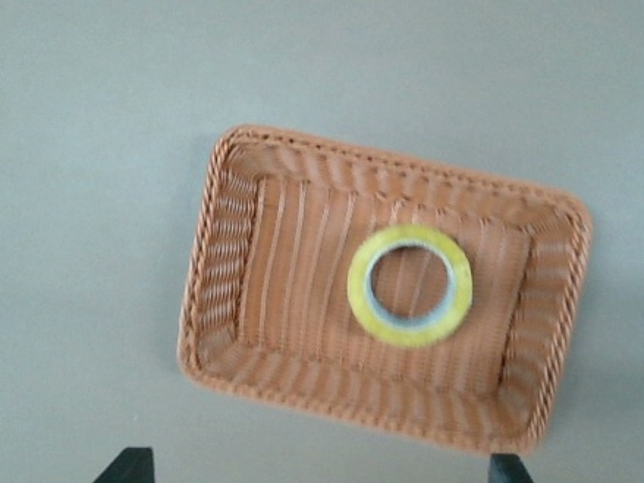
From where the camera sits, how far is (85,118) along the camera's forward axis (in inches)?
23.45

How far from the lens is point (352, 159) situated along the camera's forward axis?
50.6 centimetres

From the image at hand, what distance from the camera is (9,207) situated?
0.61 metres

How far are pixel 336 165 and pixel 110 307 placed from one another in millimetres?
280

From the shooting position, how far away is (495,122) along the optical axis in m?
0.55

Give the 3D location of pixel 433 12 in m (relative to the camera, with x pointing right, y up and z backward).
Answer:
(0.108, 0.220, -0.551)

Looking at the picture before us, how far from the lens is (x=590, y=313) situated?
1.779 ft

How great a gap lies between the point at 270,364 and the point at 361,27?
13.41 inches

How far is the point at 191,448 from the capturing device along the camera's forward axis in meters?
0.59

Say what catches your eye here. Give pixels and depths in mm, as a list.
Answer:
- basket (225, 279): 557 mm

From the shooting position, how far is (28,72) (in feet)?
1.97

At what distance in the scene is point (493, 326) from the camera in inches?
21.62

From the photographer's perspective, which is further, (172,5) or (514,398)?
(172,5)

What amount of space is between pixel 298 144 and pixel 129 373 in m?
0.30

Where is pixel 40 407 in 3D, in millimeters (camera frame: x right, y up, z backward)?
(-298, -177, -612)

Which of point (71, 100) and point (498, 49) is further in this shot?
point (71, 100)

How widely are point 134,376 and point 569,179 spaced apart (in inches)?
19.06

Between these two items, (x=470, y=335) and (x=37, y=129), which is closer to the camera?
(x=470, y=335)
